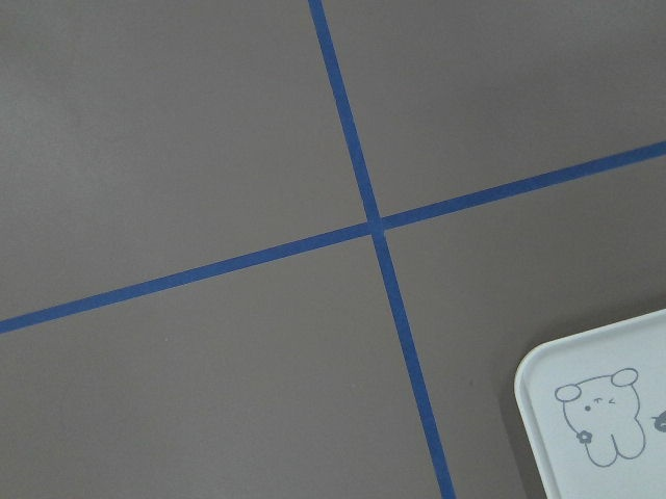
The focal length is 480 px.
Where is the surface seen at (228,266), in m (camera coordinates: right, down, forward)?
(-0.082, 0.011, 0.378)

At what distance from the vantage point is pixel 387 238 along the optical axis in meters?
0.37

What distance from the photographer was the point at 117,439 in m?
0.38

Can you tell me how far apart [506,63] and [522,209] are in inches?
4.38

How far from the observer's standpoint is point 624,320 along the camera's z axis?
1.114 feet

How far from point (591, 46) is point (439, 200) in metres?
0.16

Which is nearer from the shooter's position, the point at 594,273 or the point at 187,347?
the point at 594,273

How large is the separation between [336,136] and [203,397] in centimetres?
22.7

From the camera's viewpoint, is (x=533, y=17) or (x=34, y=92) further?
(x=34, y=92)

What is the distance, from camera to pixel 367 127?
37.3 cm

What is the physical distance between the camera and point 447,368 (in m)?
0.36

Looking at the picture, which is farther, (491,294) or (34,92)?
(34,92)

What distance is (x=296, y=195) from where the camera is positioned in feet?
1.23

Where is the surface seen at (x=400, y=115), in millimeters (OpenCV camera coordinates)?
(51, -105, 371)

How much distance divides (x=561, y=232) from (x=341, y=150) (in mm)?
174

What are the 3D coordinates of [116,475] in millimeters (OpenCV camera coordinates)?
(-171, 175, 378)

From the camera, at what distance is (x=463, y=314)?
1.180ft

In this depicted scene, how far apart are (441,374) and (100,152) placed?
1.053 ft

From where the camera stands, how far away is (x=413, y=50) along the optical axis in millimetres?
372

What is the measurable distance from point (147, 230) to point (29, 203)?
0.10 metres

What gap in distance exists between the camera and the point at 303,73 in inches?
14.93
